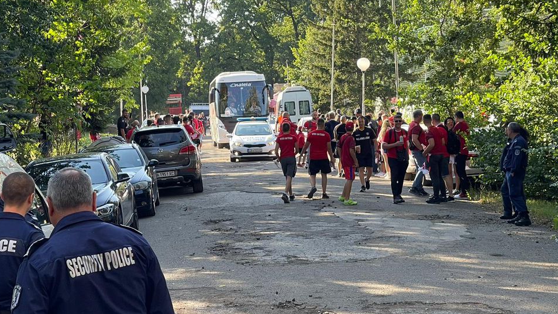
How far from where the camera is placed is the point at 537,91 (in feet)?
53.6

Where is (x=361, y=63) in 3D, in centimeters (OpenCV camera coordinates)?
(344, -391, 3459)

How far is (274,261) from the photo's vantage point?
10768mm

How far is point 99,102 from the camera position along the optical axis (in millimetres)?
24950

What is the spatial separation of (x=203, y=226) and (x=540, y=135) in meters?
6.78

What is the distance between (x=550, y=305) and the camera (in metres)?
7.99

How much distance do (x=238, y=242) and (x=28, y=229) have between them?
7.86 metres

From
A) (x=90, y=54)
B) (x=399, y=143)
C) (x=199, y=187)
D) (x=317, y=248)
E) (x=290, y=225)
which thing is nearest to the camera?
(x=317, y=248)

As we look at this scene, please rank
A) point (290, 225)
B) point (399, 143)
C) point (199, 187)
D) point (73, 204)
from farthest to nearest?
point (199, 187) > point (399, 143) > point (290, 225) > point (73, 204)

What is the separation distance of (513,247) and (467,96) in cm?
848

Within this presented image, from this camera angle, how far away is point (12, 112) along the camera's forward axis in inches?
673

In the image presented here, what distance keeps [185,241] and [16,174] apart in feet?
26.9

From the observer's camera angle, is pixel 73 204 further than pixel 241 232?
No

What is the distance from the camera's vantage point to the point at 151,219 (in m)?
16.0

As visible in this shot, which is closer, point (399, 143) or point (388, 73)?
point (399, 143)

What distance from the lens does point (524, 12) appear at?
67.0 feet

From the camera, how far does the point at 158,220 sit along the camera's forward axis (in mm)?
15728

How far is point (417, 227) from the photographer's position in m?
13.5

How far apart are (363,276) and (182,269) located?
2.38 meters

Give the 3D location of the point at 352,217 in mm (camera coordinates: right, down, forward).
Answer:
(1319, 1087, 14870)

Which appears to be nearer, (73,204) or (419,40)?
(73,204)

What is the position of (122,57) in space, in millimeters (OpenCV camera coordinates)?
(-7121, -4512, 37552)

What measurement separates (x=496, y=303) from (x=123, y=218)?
677 centimetres
